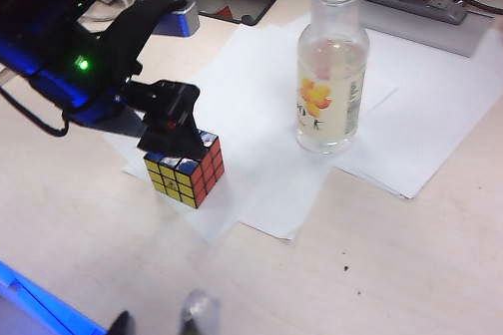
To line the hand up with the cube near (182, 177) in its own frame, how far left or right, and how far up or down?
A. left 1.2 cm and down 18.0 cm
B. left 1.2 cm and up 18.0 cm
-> A
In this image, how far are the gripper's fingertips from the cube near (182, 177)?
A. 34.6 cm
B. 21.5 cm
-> A
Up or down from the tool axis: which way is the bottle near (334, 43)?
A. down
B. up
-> A
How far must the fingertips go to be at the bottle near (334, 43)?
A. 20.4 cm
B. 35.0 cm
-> B
